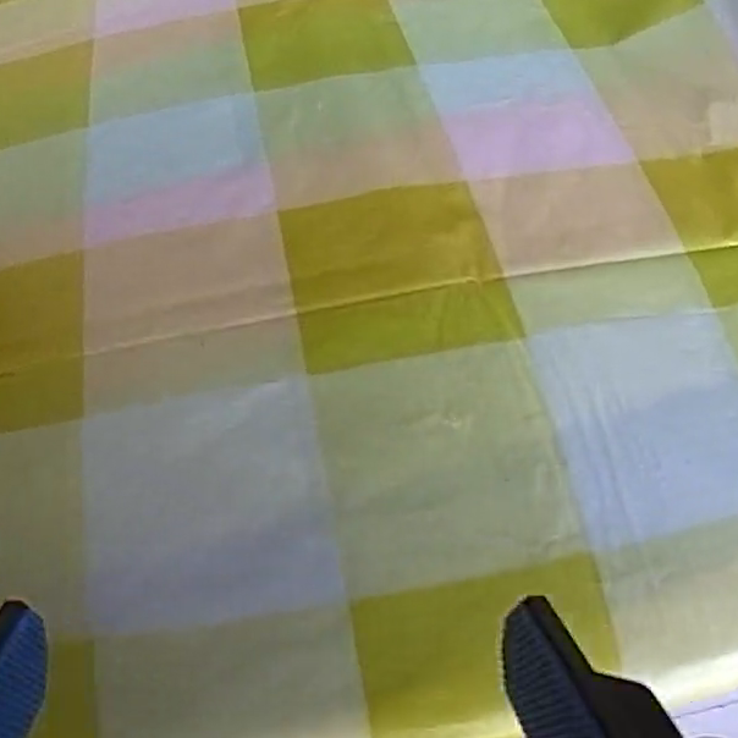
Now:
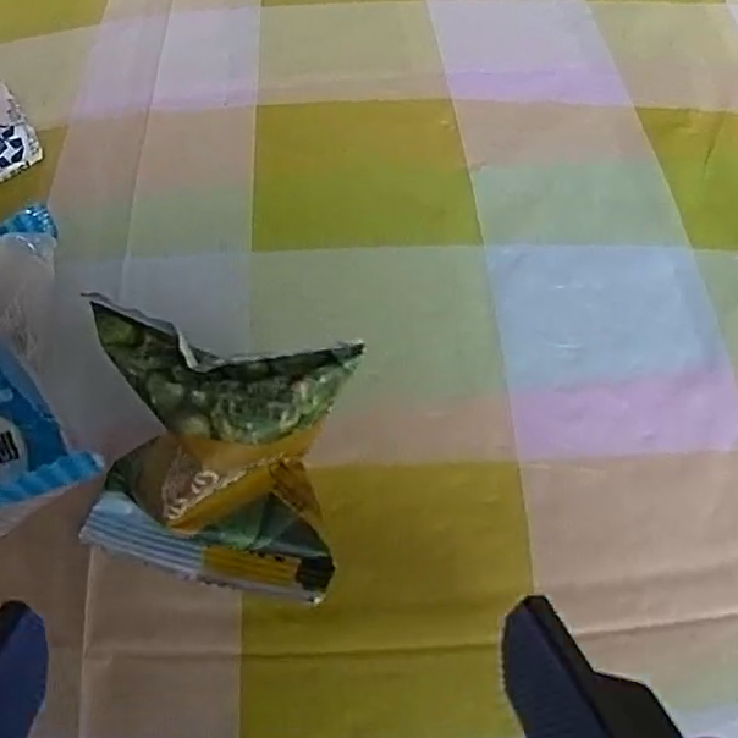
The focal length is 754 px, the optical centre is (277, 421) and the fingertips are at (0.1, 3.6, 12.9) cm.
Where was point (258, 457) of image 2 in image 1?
out of view
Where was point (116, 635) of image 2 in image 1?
out of view
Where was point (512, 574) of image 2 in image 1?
[69, 317]
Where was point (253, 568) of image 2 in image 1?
out of view
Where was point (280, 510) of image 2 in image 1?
out of view
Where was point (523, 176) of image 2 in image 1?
[130, 76]
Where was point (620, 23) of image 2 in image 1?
out of view
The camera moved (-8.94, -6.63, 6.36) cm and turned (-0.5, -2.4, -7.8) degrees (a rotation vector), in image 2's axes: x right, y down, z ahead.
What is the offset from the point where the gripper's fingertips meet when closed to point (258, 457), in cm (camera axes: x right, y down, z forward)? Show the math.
Same point in image 1: out of view, so can't triangulate
Depth ≈ 12.1 cm
Right of the camera = (x - centre x) * depth / focal length = (258 - 277) * 12.1 / 754 = -0.3 cm
Down from the camera = (y - centre y) * depth / focal length = (457 - 421) * 12.1 / 754 = 0.6 cm
Offset = (right, down, depth) - fingertips = (-0.3, 0.6, 12.1) - (0.1, 3.6, 12.9) = (-0.4, -3.0, -0.8) cm
Would the fingertips close on that exact spot? no
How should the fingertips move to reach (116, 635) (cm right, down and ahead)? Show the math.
Same point in image 1: out of view, so can't triangulate
Depth ≈ 14.0 cm
Right of the camera ≈ -3.1 cm
Down from the camera ≈ 4.2 cm
Offset = (right, down, depth) - fingertips = (-3.1, 4.2, 14.0) - (0.1, 3.6, 12.9) = (-3.2, 0.6, 1.1) cm
Would the fingertips close on that exact spot? maybe
